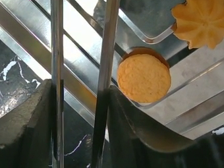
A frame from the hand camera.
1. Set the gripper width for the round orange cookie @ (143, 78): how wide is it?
about 4.1 centimetres
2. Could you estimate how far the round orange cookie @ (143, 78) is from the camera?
about 20.4 centimetres
